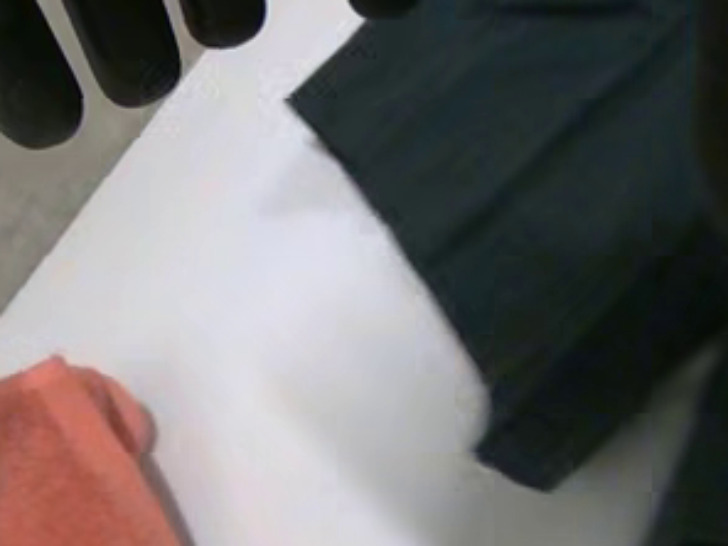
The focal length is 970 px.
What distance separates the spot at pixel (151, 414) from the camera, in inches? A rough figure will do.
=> It's 16 inches away.
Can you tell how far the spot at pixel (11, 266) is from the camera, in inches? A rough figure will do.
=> Depth: 25 inches.
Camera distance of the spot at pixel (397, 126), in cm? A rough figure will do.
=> 39 centimetres from the camera.
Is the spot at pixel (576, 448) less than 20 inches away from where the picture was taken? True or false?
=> true
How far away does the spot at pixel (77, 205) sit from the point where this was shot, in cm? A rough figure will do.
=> 64 centimetres, roughly.
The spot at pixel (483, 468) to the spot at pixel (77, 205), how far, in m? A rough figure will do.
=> Around 0.44 metres.
